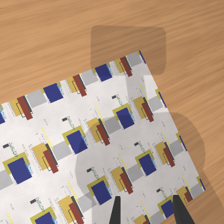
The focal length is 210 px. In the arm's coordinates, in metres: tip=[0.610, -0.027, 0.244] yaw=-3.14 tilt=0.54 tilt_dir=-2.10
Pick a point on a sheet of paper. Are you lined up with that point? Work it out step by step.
Sheet of paper: at (83, 152)
Where the gripper would land: (97, 163)
Gap right in the image ≈ -0.018 m
Gap up in the image ≈ 0.013 m
Image right, in the arm's axes = (cos(yaw), sin(yaw)) = (cos(-3.14), sin(-3.14)) = (-1.000, -0.002)
Image up, in the arm's axes = (-sin(yaw), cos(yaw)) = (0.002, -1.000)
Move = gap right · image right + gap up · image up = -0.018 · (-1.000, -0.002) + 0.013 · (0.002, -1.000) = (0.018, -0.013) m
New position = tip + move = (0.610, -0.027) + (0.018, -0.013) = (0.628, -0.040) m
Distance to move = √(0.018² + (-0.013)²) = 0.022 m
Lined up (within 0.02 m)? 0.022 ≥ 0.02, so no
